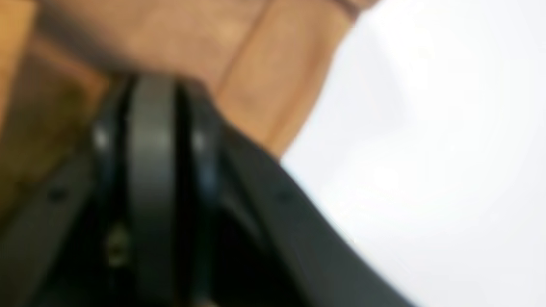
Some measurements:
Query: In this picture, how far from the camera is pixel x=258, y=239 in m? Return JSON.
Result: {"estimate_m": 0.077}
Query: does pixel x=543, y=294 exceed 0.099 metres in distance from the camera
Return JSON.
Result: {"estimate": true}
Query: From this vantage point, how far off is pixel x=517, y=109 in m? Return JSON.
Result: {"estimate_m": 0.147}
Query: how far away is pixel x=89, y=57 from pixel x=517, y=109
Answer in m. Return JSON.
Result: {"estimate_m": 0.107}
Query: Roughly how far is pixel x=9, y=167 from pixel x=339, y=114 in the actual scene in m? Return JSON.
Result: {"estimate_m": 0.077}
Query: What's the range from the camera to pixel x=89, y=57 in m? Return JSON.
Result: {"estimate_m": 0.103}
